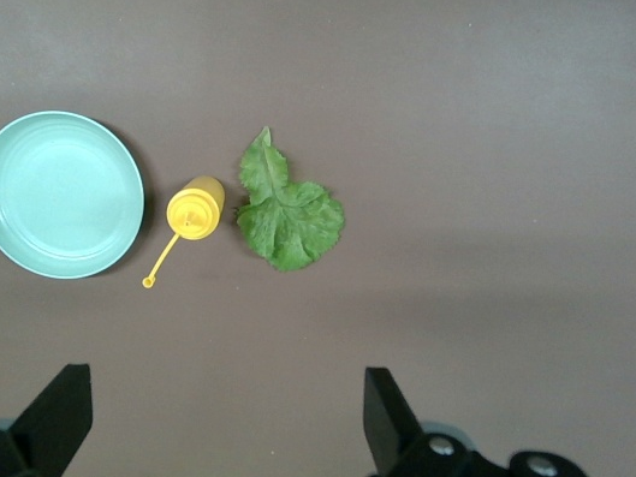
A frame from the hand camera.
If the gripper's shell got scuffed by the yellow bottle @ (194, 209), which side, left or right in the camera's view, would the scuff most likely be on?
left
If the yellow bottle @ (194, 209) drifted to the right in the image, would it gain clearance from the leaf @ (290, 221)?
no
